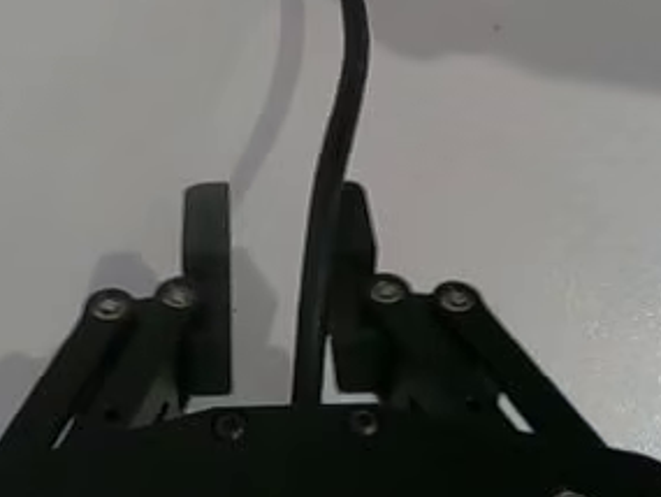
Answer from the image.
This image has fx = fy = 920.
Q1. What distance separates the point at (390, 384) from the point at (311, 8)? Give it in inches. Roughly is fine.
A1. 4 inches

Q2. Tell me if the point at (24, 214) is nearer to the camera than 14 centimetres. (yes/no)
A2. no

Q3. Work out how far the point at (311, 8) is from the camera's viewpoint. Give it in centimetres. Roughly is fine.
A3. 21 centimetres

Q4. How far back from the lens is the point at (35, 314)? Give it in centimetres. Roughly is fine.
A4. 19 centimetres

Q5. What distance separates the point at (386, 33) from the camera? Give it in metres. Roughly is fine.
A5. 0.21 metres

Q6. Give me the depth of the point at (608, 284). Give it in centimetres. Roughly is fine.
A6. 20 centimetres

